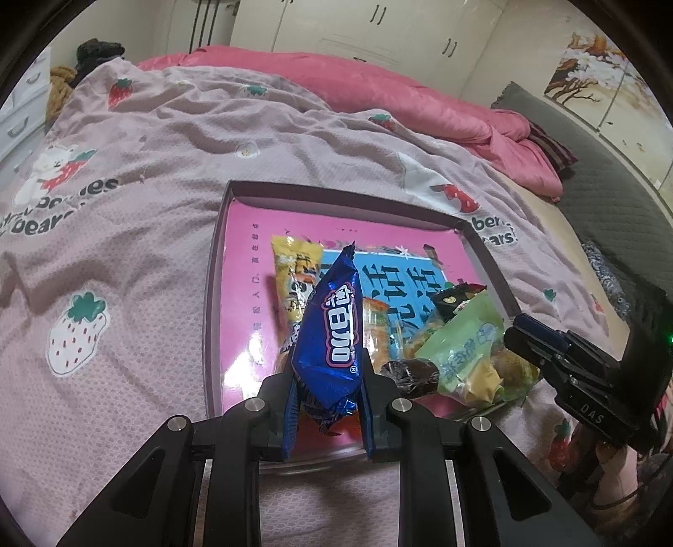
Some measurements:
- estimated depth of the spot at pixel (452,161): 447 millimeters
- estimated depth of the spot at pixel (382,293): 226 millimeters
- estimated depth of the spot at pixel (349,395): 87 millimeters
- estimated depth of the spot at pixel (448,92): 1989 millimeters
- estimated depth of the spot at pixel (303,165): 299 millimeters
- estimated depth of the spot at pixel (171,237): 178 millimeters
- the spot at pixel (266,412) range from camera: 74 millimeters
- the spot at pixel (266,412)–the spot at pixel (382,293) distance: 169 millimeters
